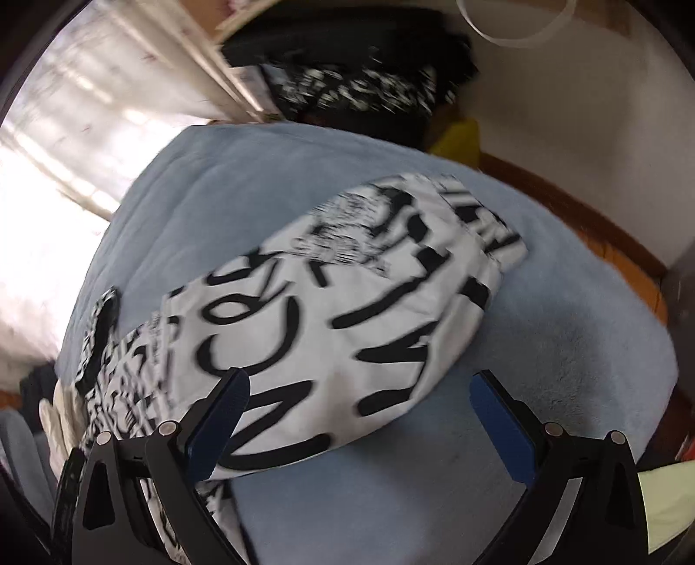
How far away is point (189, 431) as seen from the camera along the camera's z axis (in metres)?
0.06
